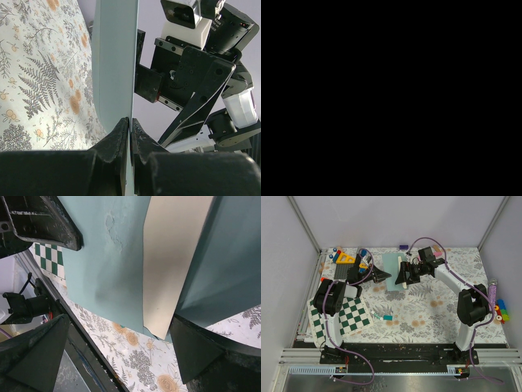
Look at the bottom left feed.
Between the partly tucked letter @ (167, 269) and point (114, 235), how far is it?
3.9 cm
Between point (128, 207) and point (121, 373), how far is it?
38.6 cm
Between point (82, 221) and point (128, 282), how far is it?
5.4 cm
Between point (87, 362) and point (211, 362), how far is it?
46.1 cm
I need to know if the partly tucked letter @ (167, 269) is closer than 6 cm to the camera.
no
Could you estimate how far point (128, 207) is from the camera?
9.1 cm
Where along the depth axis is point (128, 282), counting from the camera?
11.6 cm
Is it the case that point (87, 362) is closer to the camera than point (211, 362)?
no
